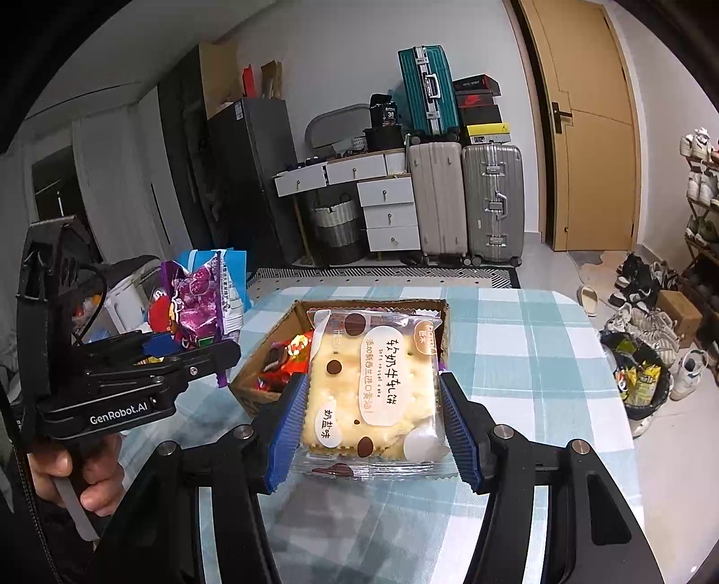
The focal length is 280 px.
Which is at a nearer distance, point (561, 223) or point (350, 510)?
point (350, 510)

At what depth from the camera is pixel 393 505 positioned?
234 millimetres

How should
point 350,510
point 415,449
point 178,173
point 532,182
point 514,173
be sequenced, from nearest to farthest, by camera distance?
point 415,449 → point 350,510 → point 514,173 → point 532,182 → point 178,173

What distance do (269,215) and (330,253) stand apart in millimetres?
635

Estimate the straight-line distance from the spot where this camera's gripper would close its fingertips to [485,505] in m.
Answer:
0.213

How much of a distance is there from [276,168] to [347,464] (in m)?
2.512

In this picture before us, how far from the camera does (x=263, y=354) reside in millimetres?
311

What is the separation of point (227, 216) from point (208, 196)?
36.7 centimetres

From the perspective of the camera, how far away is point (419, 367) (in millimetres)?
114

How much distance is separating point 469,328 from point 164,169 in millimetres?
3617

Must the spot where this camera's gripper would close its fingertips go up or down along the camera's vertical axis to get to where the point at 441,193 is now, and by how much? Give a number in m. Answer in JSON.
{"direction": "up", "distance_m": 0.823}

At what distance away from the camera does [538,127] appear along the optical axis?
4.980ft

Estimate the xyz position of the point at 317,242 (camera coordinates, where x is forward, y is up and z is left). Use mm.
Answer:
(2291, 587, 470)

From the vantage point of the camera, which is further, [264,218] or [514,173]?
[264,218]

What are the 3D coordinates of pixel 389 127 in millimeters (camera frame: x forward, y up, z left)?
(1618, 1280, -116)

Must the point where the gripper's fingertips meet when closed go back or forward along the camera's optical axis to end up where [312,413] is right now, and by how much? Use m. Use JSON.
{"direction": "back", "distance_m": 0.023}

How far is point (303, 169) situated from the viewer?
1.906m

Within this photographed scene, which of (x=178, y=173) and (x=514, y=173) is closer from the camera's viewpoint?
(x=514, y=173)

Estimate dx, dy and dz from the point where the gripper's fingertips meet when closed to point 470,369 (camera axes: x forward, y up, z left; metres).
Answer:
(0.252, -0.050, -0.142)

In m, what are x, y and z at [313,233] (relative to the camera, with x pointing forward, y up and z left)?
(2.324, 0.676, 0.516)

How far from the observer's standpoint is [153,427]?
1.138 feet

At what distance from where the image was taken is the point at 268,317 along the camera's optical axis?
638 mm

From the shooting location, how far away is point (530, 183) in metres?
1.821

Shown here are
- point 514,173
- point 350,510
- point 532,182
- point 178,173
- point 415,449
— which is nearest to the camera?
point 415,449

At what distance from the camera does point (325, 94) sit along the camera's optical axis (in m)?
1.867

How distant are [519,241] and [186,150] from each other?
129.36 inches

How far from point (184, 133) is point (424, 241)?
9.063 feet
